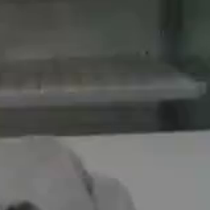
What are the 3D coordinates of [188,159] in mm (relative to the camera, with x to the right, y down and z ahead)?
(99, 68, 586)

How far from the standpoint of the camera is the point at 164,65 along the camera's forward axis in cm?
143.6

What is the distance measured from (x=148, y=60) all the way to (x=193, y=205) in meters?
1.053

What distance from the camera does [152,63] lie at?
1.455 m

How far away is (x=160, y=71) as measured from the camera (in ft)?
4.481

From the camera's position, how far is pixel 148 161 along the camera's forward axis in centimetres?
57.3

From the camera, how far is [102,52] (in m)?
1.546

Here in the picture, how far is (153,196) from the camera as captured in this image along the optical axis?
1.591 ft

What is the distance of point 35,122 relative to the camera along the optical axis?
5.011ft

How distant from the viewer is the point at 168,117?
1555mm

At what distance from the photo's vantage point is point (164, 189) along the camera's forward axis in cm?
50.0

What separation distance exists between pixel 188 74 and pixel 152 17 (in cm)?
26.5

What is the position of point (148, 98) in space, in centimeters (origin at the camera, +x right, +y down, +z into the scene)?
(10.5, -1.5, 121.4)

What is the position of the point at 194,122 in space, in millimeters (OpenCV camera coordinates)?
(246, 52, 1368)
